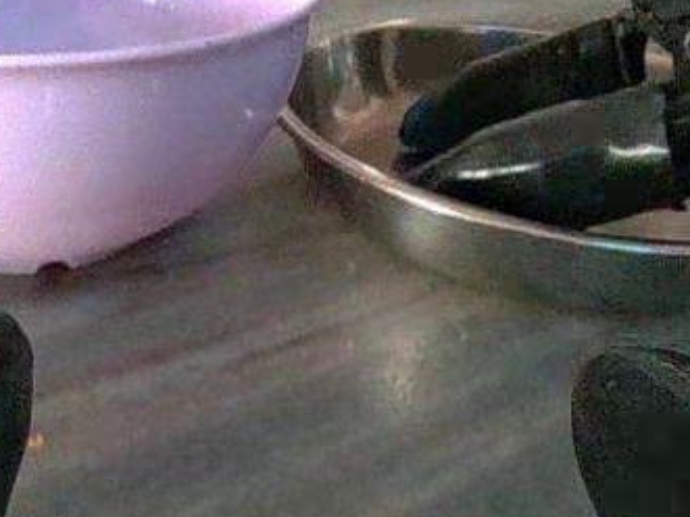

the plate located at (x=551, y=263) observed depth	198 millimetres
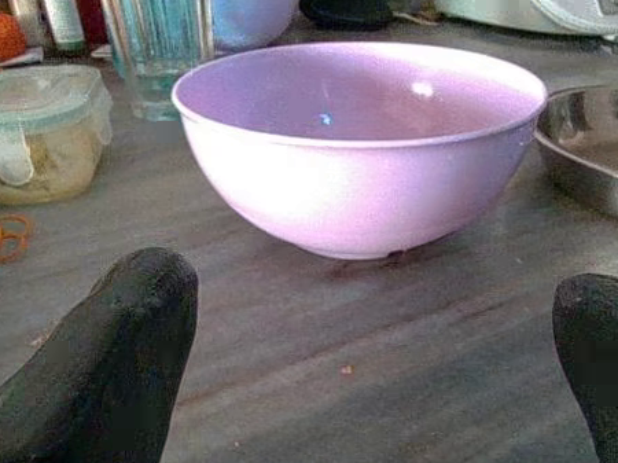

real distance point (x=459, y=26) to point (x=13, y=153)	544 millimetres
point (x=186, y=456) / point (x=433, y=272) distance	114 millimetres
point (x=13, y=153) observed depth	263 millimetres
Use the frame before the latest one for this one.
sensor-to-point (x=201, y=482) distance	145 millimetres
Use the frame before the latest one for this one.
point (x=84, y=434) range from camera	150 millimetres
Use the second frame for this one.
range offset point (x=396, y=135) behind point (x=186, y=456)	136 millimetres
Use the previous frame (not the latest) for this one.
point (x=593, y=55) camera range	243 millimetres
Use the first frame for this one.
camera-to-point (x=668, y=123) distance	195 millimetres
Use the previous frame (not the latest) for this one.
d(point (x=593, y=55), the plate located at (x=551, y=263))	75 millimetres
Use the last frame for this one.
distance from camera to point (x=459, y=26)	656 millimetres
